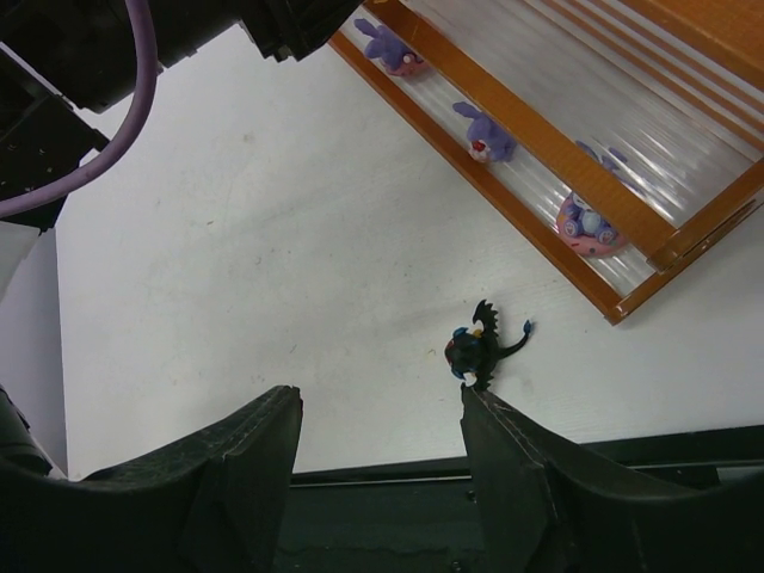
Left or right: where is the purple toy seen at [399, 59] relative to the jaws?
right
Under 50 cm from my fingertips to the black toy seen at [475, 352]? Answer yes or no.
Yes
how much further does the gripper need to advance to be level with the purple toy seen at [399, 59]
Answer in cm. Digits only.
41.7
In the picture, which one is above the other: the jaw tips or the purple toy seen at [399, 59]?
The purple toy seen at [399, 59]
